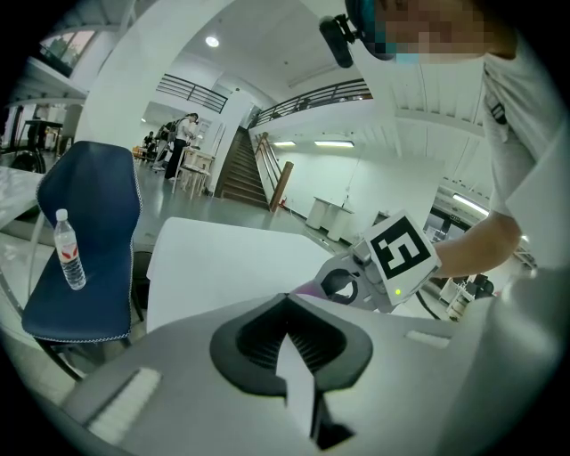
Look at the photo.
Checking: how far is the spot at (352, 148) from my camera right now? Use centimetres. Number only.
306.1
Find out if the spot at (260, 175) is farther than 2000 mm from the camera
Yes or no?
yes
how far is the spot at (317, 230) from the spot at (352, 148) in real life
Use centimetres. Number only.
239.8
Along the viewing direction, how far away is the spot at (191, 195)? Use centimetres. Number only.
166.4
